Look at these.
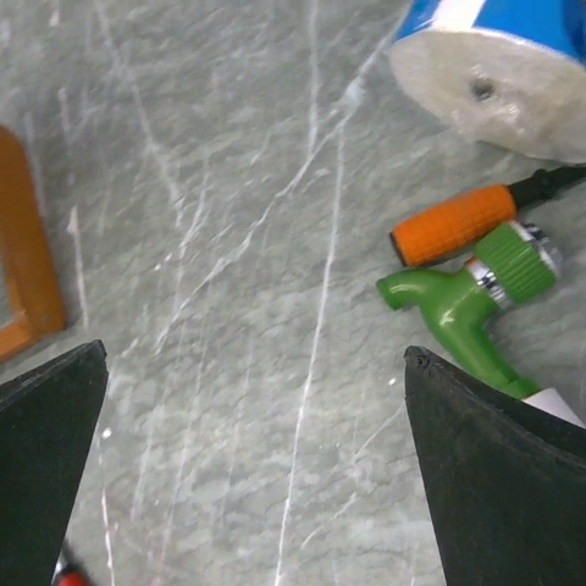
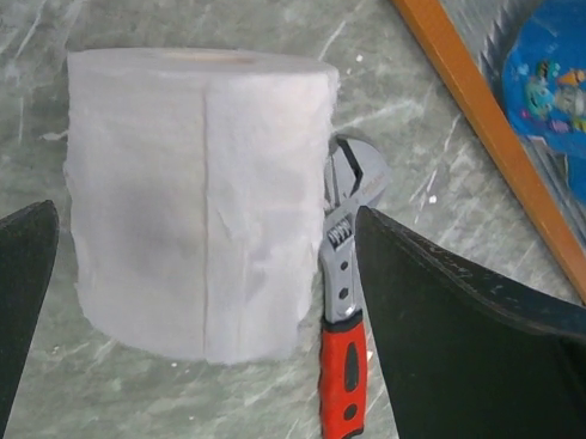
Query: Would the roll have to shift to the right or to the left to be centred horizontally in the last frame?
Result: right
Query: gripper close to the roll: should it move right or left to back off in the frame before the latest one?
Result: left
